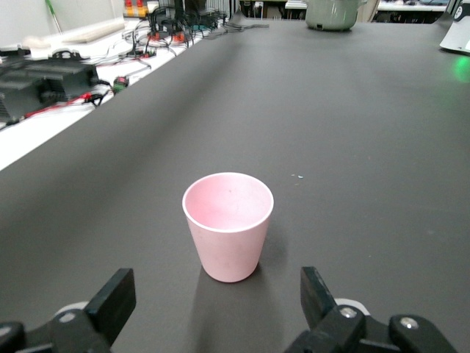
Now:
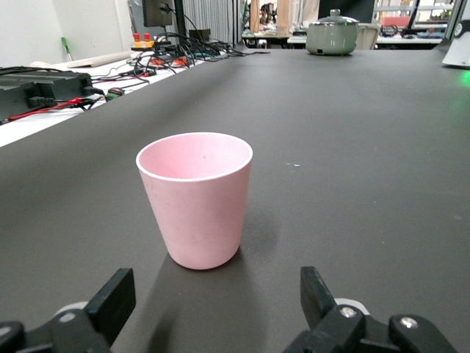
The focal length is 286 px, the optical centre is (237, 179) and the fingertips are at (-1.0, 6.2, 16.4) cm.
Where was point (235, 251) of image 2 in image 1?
[255, 266]
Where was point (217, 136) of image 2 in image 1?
[241, 178]
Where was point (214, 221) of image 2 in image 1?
[244, 254]
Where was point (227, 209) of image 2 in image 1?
[253, 245]
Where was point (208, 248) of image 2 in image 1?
[237, 269]
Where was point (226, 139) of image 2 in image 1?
[249, 181]
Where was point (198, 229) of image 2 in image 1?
[232, 259]
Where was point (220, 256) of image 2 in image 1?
[245, 272]
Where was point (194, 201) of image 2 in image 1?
[232, 244]
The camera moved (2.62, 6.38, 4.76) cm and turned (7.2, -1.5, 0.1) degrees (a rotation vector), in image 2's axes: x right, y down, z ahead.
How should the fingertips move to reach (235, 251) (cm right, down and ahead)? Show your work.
Match in image 1: (255, 266)
Lens distortion: small
Without the rotation = (255, 266) rotated by (-7.2, 1.5, -0.1) degrees = (264, 307)
Parallax in y = 307 - 251 = 56 px
Pixels from centre = 307 - 179 = 128 px
Depth = (focal length × move down - pixels from centre × move ahead) / parallax = (286 × 6.38 - 128 × 4.76) / 56 = (1824.68 - 609.28) / 56 = 1215.4 / 56 = 21.7 cm
Right of the camera = (x - centre x) × depth / focal length = (235 - 237) × 21.7 / 286 = -0.2 cm
Down from the camera = (y - centre y) × depth / focal length = (251 - 179) × 21.7 / 286 = 5.5 cm
From the fingertips = (right, down, depth) - fingertips = (-0.2, 5.5, 21.7) - (-1.0, 6.2, 16.4) = (0.8, -0.7, 5.3) cm
Is that point where the fingertips would close? no
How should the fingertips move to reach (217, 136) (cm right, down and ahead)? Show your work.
Match in image 1: (241, 178)
Lens distortion: small
Without the rotation = (241, 178) rotated by (-7.2, 1.5, -0.1) degrees = (249, 214)
Parallax in y = 214 - 136 = 78 px
Pixels from centre = 214 - 179 = 35 px
Depth = (focal length × move down - pixels from centre × move ahead) / parallax = (286 × 6.38 - 35 × 4.76) / 78 = (1824.68 - 166.6) / 78 = 1658.08 / 78 = 21.3 cm
Right of the camera = (x - centre x) × depth / focal length = (217 - 237) × 21.3 / 286 = -1.5 cm
Down from the camera = (y - centre y) × depth / focal length = (136 - 179) × 21.3 / 286 = -3.2 cm
From the fingertips = (right, down, depth) - fingertips = (-1.5, -3.2, 21.3) - (-1.0, 6.2, 16.4) = (-0.5, -9.4, 4.9) cm
Is that point where the fingertips would close? no
